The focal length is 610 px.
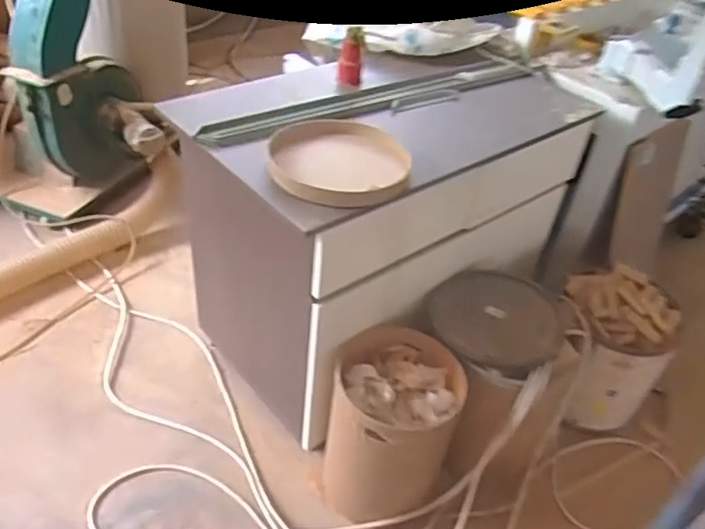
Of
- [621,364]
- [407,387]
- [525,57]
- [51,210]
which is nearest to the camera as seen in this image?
[407,387]

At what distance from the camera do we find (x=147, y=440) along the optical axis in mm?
1635

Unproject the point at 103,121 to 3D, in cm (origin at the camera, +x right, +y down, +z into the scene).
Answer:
(-86.9, -49.8, 213.3)

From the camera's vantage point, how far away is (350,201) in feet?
3.707

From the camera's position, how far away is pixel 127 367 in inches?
70.15

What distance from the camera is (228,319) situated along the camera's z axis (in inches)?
68.54

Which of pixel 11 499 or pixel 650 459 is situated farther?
pixel 650 459

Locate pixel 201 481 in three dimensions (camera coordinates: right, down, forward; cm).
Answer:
(-38.0, 54.8, 154.1)

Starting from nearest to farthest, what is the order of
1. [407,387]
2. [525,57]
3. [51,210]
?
[407,387]
[525,57]
[51,210]

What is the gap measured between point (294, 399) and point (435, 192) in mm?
687

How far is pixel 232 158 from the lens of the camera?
4.026ft

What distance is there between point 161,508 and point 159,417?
26.4 cm

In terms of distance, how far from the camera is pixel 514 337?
54.76 inches

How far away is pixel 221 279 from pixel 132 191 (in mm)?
735

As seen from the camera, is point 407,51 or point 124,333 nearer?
point 407,51

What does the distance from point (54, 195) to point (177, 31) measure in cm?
79.7

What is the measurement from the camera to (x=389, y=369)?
142.9 centimetres

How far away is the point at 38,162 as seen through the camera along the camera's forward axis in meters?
2.321

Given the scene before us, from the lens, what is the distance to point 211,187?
5.088 feet

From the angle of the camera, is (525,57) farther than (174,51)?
No

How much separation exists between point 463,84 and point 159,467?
1.254m

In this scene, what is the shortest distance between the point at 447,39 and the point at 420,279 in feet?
2.151

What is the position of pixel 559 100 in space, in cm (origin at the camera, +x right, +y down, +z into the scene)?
(50.9, -40.4, 149.7)
